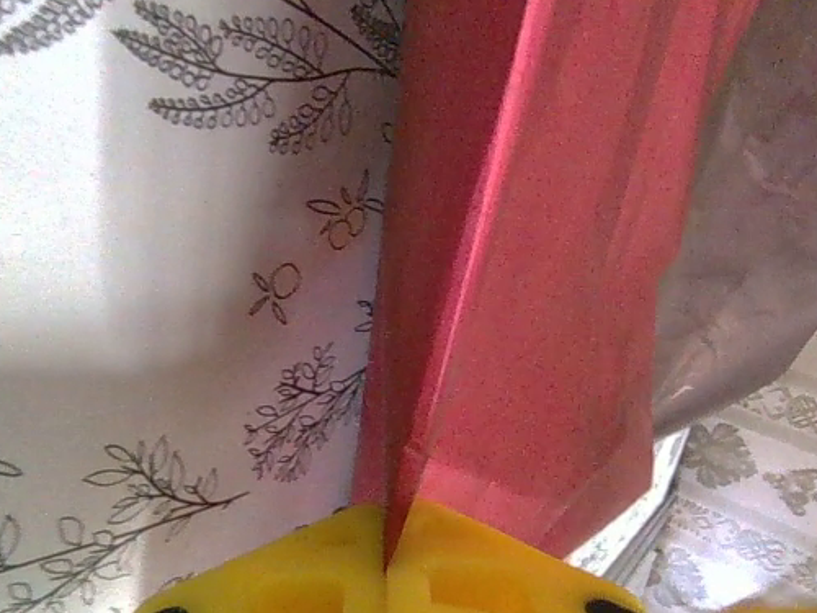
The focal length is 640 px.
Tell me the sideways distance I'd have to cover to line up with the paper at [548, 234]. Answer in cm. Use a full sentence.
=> Centering the tool tip on the paper at [548, 234] calls for a sideways translation of 3.9 cm to the right.
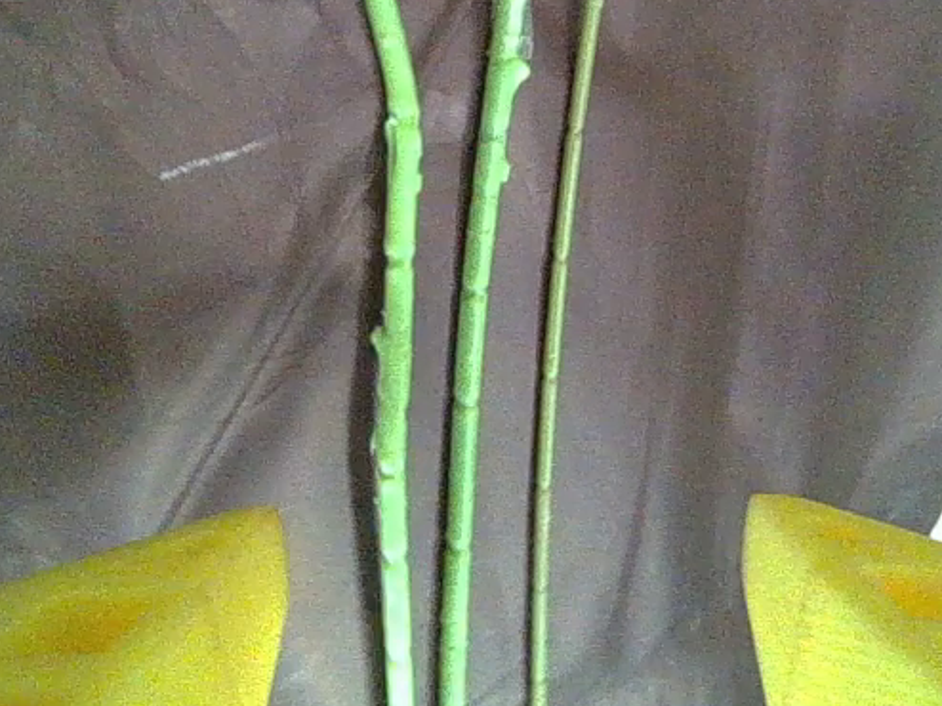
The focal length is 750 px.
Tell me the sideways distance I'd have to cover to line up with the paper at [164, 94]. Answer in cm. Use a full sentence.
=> Centering the tool tip on the paper at [164, 94] calls for a sideways translation of 4.7 cm to the left.
